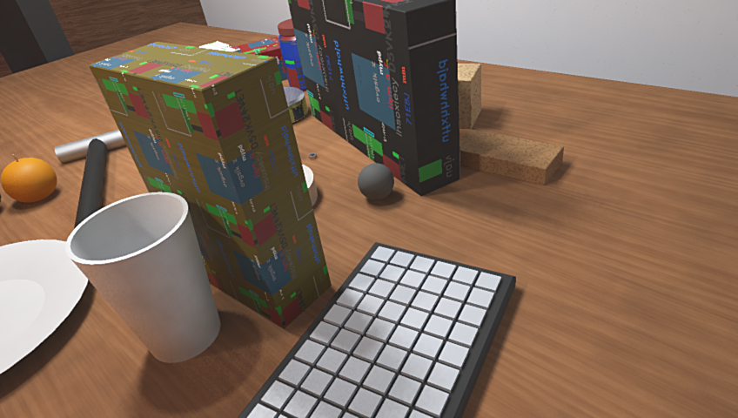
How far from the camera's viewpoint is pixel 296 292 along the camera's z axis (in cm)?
38.4

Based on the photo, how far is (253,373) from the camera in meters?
0.354

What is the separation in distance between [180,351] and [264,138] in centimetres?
18.0

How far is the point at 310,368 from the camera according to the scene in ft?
1.088

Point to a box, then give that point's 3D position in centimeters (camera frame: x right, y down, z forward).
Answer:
(224, 166), at (-9.2, -2.7, 30.1)

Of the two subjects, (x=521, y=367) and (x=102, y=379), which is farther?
(x=102, y=379)

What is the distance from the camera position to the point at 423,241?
0.453 m

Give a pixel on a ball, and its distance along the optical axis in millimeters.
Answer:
(375, 181), 496 millimeters

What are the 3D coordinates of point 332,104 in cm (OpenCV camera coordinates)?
(-5.0, -14.2, 64.4)

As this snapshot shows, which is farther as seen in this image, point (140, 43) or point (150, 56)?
point (140, 43)

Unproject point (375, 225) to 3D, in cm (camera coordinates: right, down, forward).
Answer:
(0.7, 1.7, 48.3)

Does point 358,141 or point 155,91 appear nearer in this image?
point 155,91

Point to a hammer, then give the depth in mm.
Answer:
(91,168), 627 mm

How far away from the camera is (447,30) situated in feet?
1.431

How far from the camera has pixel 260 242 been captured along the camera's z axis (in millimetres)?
338

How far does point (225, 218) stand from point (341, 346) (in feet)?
0.408

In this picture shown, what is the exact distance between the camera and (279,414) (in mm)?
307

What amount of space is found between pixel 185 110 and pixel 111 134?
20.05 inches

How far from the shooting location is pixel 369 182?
49.7 centimetres

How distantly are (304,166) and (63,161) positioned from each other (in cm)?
40.6
